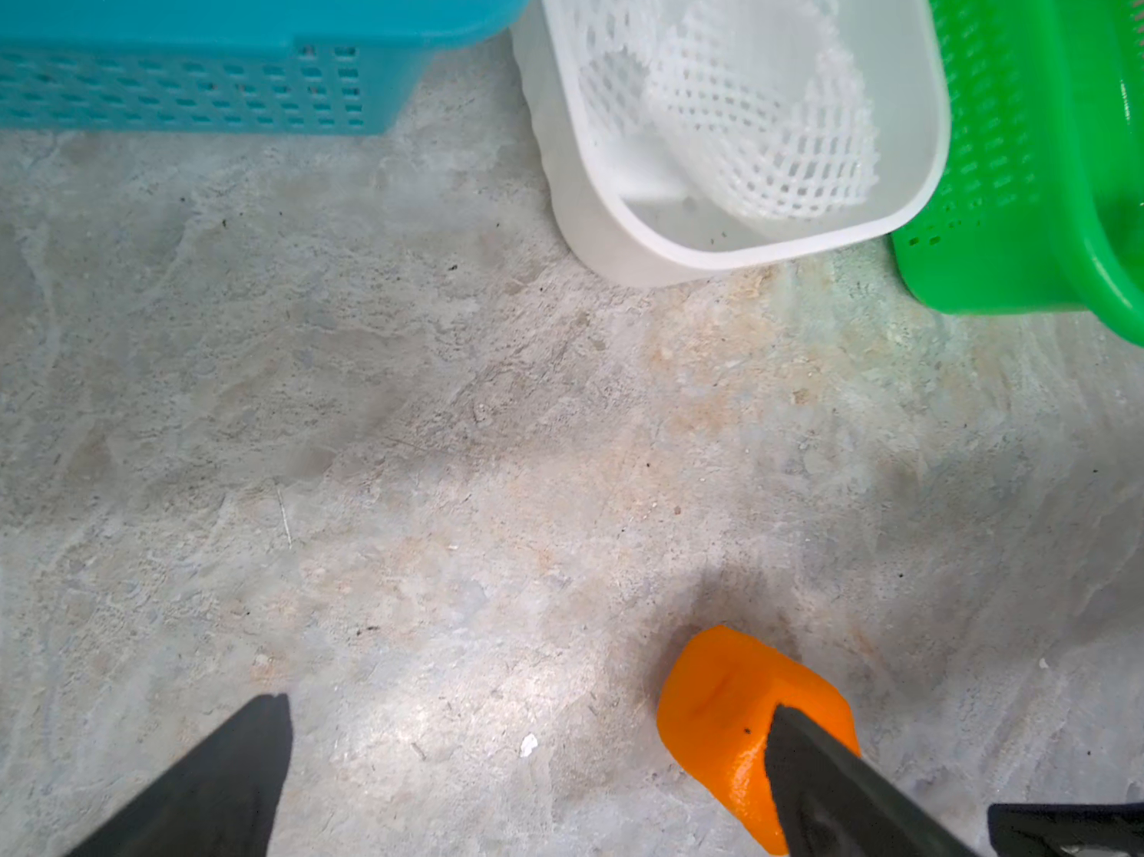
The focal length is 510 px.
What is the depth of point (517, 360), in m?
0.222
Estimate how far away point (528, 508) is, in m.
0.221
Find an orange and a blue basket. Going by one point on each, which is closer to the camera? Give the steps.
Orange: pixel (727, 686), depth ≈ 20.0 cm
Blue basket: pixel (169, 34), depth ≈ 10.5 cm
Compare the depths: 10.5 < 20.0
Closer: blue basket
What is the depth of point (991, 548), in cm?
28.5
